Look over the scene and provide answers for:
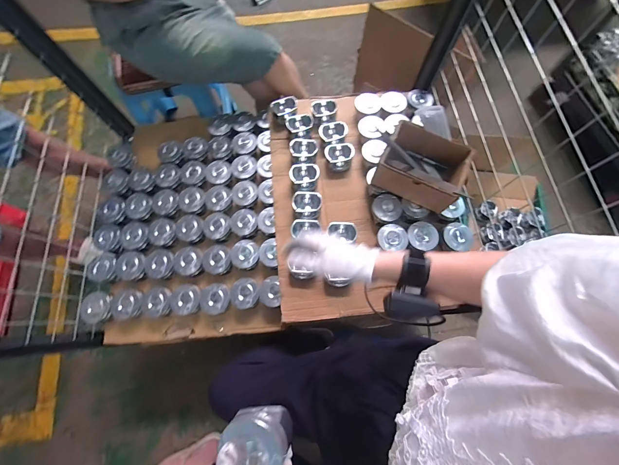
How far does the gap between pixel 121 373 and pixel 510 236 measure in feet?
5.066

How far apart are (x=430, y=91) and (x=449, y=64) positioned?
0.341 ft

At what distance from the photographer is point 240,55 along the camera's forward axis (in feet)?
2.430

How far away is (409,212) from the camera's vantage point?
0.705 m

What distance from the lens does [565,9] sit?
406 millimetres

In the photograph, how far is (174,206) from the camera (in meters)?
0.775

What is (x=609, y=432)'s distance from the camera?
0.434 ft

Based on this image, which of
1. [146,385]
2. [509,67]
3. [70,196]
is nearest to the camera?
[509,67]

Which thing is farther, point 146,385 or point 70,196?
point 146,385

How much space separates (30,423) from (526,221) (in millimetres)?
1951

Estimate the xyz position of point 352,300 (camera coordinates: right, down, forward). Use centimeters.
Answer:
(10.4, 16.4, 66.4)

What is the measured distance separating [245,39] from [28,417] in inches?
56.77

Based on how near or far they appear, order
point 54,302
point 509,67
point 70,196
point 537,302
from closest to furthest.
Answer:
point 537,302, point 509,67, point 54,302, point 70,196

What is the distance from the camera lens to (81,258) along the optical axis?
2.323ft

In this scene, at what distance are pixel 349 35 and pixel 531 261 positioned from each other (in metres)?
1.618

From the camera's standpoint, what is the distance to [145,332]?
717 mm

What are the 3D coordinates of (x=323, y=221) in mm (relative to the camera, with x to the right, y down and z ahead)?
(38, -31, 741)

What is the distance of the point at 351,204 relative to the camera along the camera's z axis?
2.461ft

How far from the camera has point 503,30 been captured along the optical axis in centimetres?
52.5

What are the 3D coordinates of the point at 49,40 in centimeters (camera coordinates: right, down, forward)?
(-58.7, -43.3, 61.6)

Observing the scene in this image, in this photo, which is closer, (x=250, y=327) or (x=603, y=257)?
(x=603, y=257)

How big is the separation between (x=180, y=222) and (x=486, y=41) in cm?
83.8
